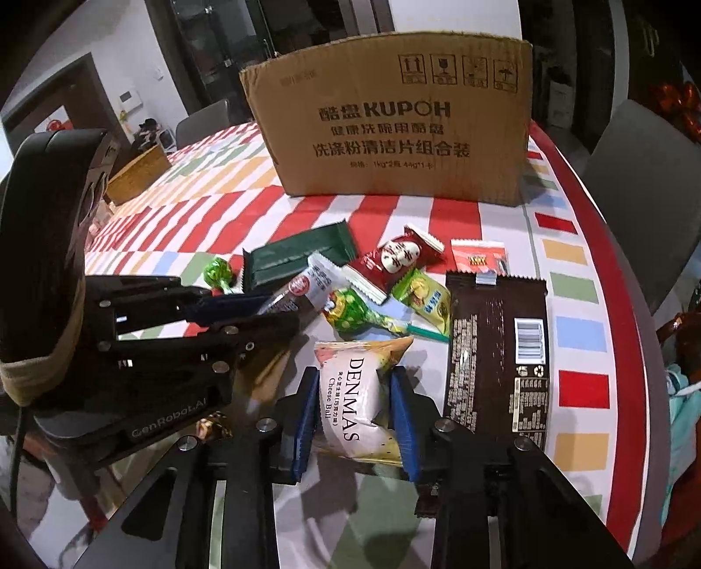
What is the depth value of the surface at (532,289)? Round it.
Around 12 cm.

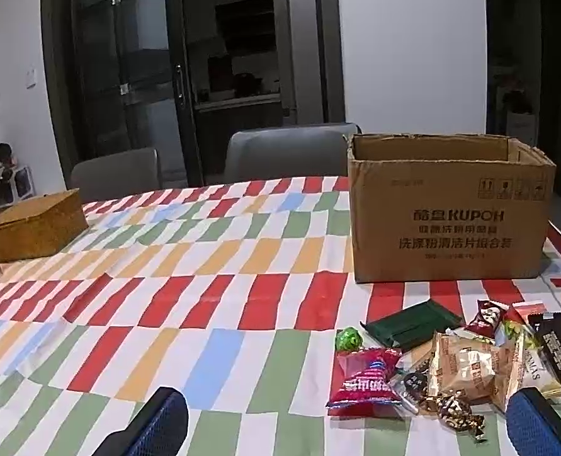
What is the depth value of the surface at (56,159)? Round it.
Around 189 cm.

